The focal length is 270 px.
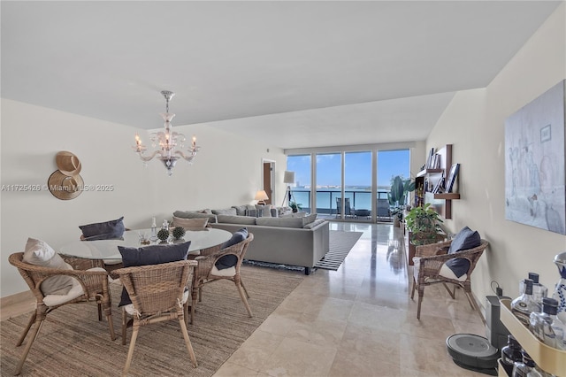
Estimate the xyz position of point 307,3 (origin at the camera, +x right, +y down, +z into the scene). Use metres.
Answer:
(0.13, -0.98, 1.42)

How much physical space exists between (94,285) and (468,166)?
404 cm

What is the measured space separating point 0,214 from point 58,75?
1815 millimetres

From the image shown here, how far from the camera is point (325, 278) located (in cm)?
379

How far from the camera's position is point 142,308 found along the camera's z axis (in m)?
1.96

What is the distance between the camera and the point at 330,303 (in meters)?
2.96

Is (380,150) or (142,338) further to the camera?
(380,150)

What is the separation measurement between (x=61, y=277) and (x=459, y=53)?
3.55 meters

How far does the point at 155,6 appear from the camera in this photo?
4.70ft

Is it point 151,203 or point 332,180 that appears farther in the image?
point 332,180

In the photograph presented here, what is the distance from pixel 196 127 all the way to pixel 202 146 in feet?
1.35

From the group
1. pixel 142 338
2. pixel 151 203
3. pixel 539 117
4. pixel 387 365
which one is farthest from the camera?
pixel 151 203

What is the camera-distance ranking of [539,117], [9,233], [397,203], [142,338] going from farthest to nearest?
[397,203]
[9,233]
[142,338]
[539,117]

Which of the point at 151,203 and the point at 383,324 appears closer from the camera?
the point at 383,324

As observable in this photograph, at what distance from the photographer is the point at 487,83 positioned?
8.30 feet

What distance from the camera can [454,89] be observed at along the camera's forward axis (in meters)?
2.71

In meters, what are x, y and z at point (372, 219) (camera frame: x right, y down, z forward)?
(3.05, 1.04, 9.08)

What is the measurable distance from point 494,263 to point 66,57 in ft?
13.0

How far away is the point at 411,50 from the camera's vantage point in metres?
1.93

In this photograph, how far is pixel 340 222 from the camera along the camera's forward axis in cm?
916

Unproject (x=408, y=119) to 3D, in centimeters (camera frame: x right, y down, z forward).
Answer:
(260, -143, 556)

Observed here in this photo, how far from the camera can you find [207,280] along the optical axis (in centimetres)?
294

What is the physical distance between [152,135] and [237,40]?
354 centimetres
